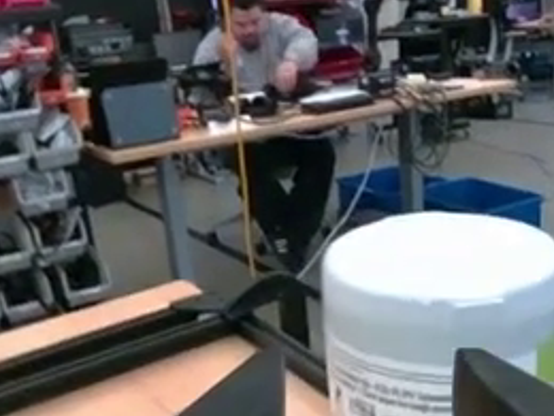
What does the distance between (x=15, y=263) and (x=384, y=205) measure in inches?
71.77

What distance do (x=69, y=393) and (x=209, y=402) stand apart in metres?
0.60

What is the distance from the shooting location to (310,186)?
3116 millimetres

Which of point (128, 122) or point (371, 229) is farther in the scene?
point (128, 122)

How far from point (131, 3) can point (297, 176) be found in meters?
2.15

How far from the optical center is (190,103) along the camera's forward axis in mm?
2697

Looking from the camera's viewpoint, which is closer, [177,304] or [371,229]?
[371,229]

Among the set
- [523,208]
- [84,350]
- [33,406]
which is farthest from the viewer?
[523,208]

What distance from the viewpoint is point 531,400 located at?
0.08 meters

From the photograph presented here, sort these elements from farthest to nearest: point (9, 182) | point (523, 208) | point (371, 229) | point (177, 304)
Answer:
point (523, 208), point (9, 182), point (177, 304), point (371, 229)

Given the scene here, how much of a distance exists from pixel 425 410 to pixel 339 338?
0.05 meters

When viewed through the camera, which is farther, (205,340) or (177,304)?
(177,304)

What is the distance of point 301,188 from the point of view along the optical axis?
311.7 cm

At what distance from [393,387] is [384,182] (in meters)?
3.19

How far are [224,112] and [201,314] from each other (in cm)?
191.7

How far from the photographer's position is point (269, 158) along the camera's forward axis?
3075 mm

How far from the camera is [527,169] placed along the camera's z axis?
4244mm

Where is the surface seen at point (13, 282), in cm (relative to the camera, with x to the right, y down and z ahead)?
(-82.4, 23.7, 217.2)

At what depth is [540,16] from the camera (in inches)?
212.51

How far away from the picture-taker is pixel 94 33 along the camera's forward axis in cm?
422.7

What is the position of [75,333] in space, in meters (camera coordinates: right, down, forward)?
(-0.212, 0.133, 0.725)

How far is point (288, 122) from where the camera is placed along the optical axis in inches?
97.25

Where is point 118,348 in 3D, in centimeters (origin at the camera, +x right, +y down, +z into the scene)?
(-15.7, 14.0, 67.8)
